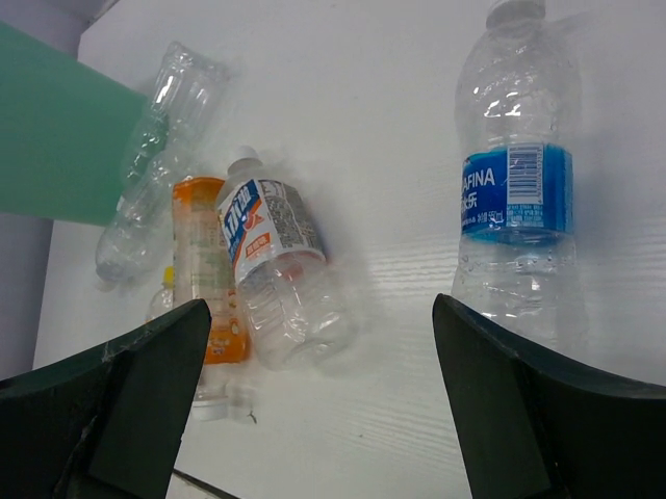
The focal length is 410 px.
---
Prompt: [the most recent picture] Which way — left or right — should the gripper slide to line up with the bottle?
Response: Right

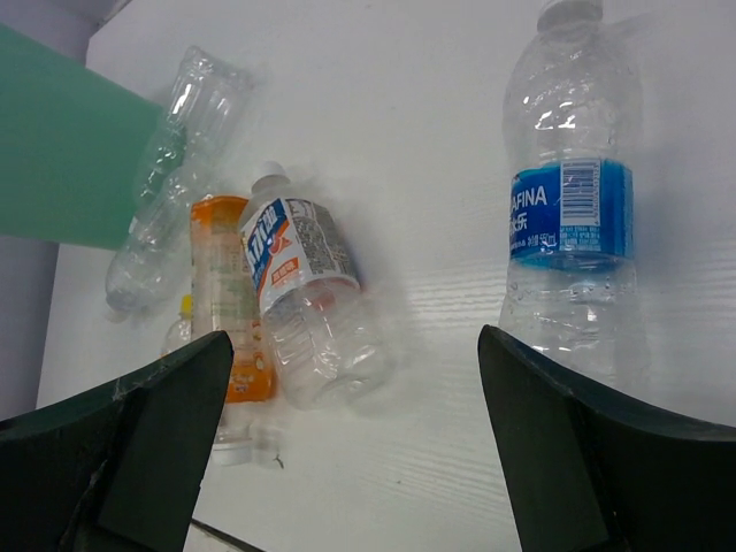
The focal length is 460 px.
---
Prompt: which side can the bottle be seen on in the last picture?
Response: Right

